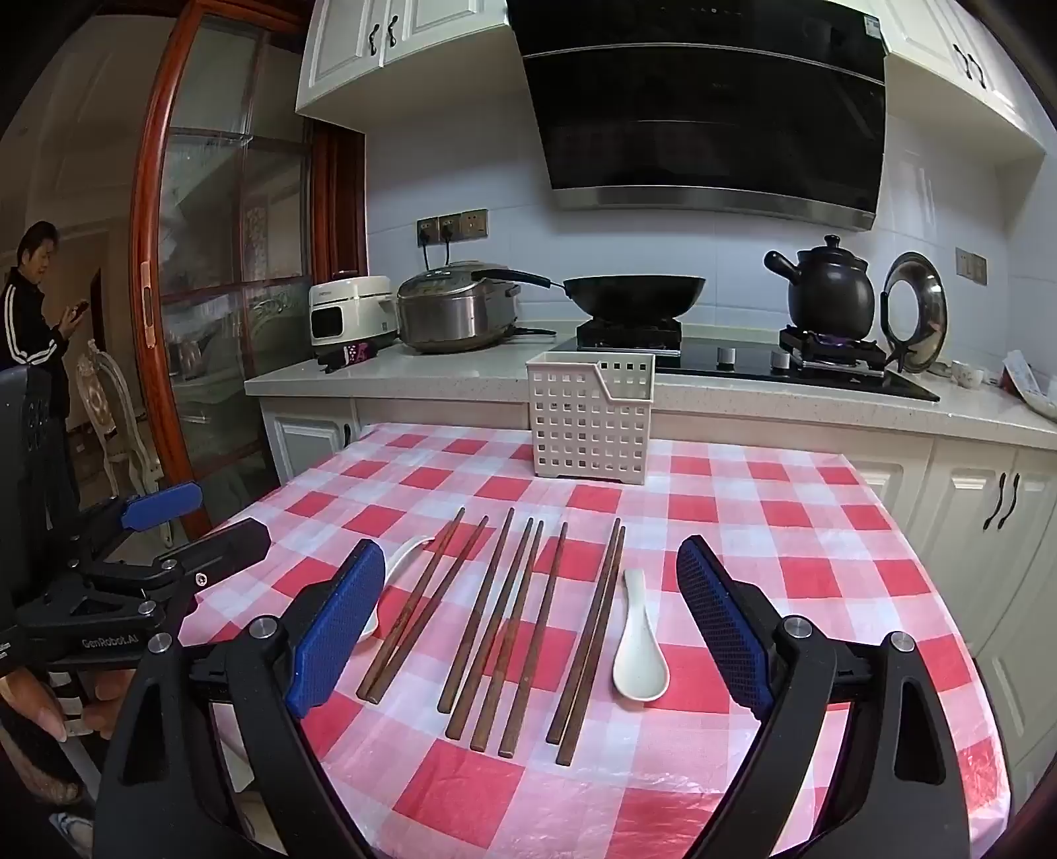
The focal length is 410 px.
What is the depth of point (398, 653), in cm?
25.1
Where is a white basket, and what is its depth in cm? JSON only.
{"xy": [588, 401], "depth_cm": 46.1}
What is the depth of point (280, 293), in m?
1.10
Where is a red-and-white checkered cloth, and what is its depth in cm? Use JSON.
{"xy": [794, 523], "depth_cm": 36.6}
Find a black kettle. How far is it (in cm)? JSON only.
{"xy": [831, 291], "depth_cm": 60.5}
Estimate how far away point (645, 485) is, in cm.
47.9
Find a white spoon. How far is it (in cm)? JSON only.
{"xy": [640, 669], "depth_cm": 22.2}
